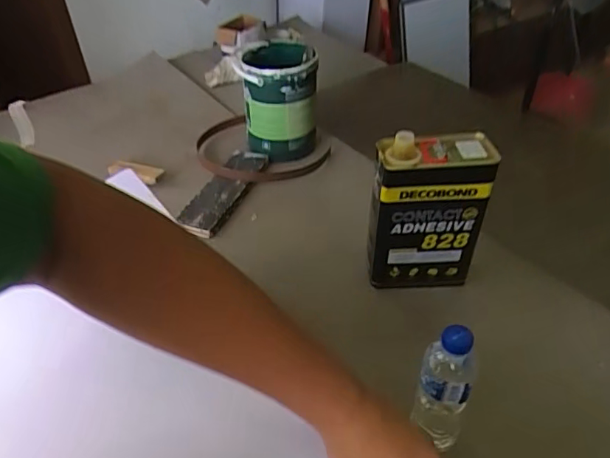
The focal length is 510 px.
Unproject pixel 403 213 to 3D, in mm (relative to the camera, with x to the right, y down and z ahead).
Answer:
(145, -21, 785)

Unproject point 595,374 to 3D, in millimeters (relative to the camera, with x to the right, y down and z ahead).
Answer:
(412, 208, 753)

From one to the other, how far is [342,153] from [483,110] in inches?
18.56

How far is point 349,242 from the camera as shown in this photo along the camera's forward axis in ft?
2.885

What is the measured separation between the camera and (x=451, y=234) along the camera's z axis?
81.9 cm

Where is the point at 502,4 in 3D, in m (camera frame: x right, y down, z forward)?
(0.812, -0.926, 2.277)

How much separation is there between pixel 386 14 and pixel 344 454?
2.035 metres

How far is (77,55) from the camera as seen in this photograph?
6.553ft

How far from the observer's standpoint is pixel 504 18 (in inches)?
83.80

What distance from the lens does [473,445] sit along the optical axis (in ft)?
2.369

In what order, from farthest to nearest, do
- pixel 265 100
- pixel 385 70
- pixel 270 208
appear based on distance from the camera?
pixel 385 70 → pixel 265 100 → pixel 270 208

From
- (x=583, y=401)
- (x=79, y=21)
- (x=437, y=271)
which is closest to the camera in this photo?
(x=583, y=401)

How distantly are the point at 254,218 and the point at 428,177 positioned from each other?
0.407 m

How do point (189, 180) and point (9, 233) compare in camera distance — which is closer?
point (9, 233)

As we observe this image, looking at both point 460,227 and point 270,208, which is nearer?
point 460,227

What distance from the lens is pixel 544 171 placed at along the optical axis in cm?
113.4

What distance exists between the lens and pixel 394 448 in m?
0.350

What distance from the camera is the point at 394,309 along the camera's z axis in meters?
0.885

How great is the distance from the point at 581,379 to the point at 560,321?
115mm

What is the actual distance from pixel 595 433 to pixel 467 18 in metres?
1.935

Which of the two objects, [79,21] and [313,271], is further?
[79,21]

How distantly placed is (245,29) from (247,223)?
0.871m

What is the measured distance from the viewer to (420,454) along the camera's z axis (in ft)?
1.160
